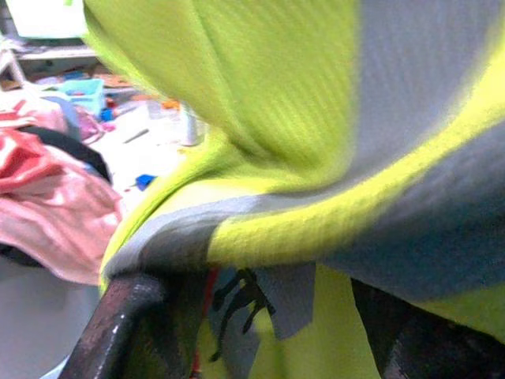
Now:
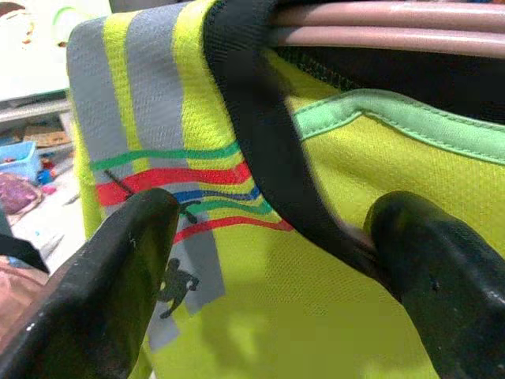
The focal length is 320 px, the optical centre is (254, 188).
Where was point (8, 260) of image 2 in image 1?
[84, 166]
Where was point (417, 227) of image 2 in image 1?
on the gripper
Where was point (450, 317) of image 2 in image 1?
on the gripper
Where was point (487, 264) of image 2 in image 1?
on the gripper
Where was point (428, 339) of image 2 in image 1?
on the gripper
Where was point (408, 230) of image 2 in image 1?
on the gripper
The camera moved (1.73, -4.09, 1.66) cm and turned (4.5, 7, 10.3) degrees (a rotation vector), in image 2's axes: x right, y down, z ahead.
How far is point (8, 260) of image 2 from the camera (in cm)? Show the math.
Match in image 1: (84, 166)
Lens distortion: small
Without the rotation = (84, 166) rotated by (-4.5, -7, -10.3) degrees = (31, 227)
Disparity in y = 227 − 260 = -33 px
Pixels from centre = 227 − 188 = 39 px
Depth = (focal length × move down − pixels from centre × move ahead) / disparity = (320 × (-4.09) − 39 × 1.66) / (-33) = (-1308.8 − 64.74) / (-33) = -1373.54 / (-33) = 41.6 cm
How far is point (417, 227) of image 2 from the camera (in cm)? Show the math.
Match in image 1: it moves with the camera, so can't triangulate
Depth ≈ 7.7 cm
